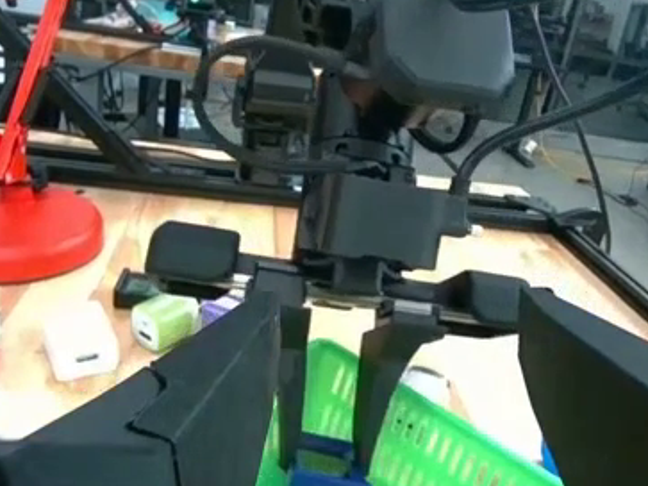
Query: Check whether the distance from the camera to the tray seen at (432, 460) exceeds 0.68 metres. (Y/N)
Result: N.
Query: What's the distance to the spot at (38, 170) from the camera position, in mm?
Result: Roughly 521 millimetres.
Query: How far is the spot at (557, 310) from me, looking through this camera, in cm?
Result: Roughly 9.2 centimetres.
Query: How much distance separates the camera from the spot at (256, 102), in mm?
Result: Roughly 594 millimetres.
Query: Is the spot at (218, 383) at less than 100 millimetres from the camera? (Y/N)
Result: Y.
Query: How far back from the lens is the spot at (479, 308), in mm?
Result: Roughly 273 millimetres.
